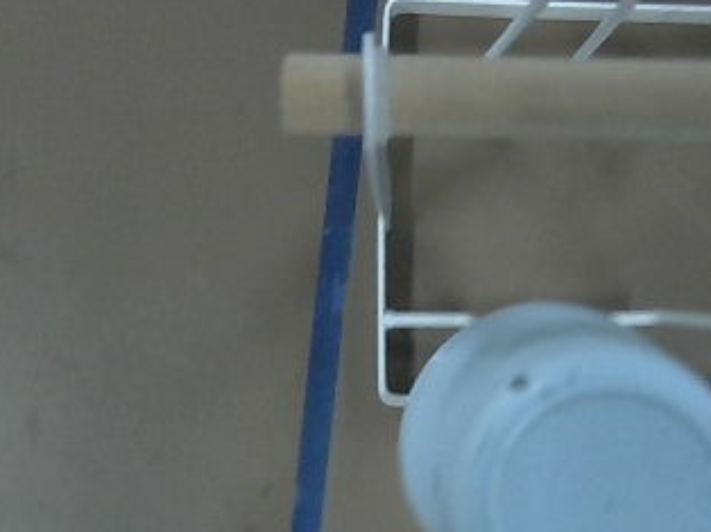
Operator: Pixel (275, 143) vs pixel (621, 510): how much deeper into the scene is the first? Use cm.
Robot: about 16.8 centimeters
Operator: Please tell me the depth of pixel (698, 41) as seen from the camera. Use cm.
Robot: about 34.8 centimeters
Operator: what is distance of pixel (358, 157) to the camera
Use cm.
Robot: about 35.3 centimeters
